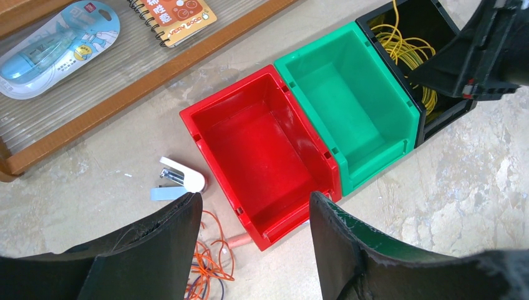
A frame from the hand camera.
How far away from the fingertips is the spiral notebook located at [175, 18] in m? -> ~0.317 m.
lateral delta fingertips to the black bin located at [427, 23]
(in m) -> Right: 0.227 m.
What is the forward (approach-axis) distance from the jaw tips to the black bin located at [427, 23] in m? -> ~0.298 m.
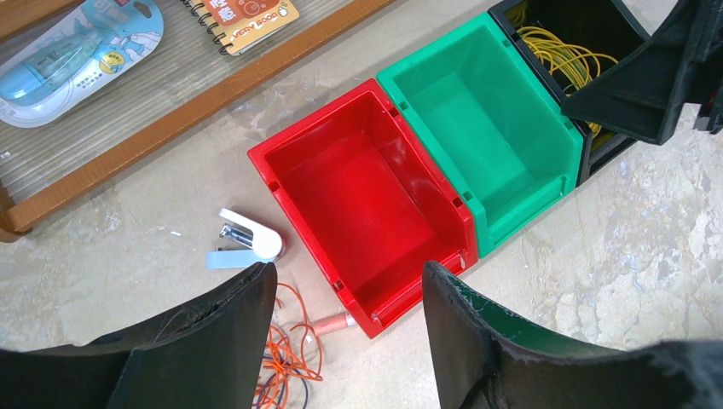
How far away from the fingertips is the black bin located at [596, 25] in m? -> ~0.374 m.
lateral delta fingertips to the spiral notebook located at [240, 21]
(in m) -> Left: 0.113 m.
What is the forward (approach-axis) distance from the jaw tips to the spiral notebook located at [240, 21] in m? -> ~0.285 m.
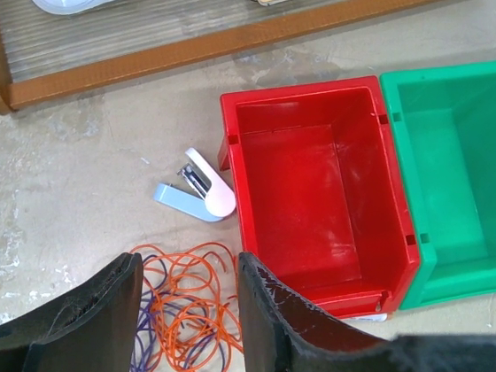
How far away from the fingertips is the red plastic bin located at [308, 152] in m? -> ~0.233 m.
lateral delta fingertips to the green bin located at [493, 215]
(in m) -> Right: 0.258 m.
What is the forward (approach-axis) distance from the jaw tips to the small stapler located at [212, 205] in m? -> ~0.123 m.
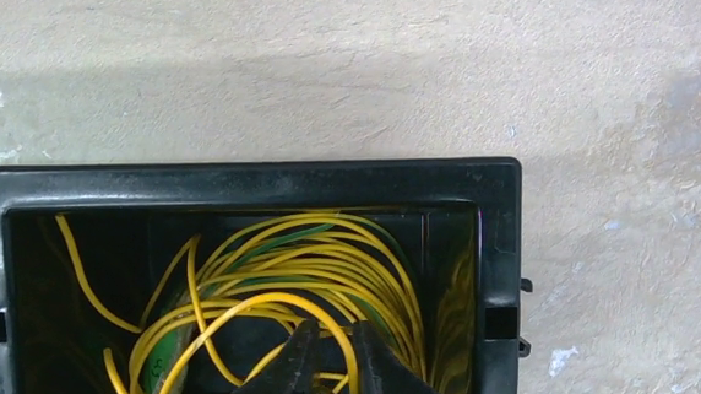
How far away from the fingertips is the black plastic bin located at [444, 203] in m? -> ~0.054 m.
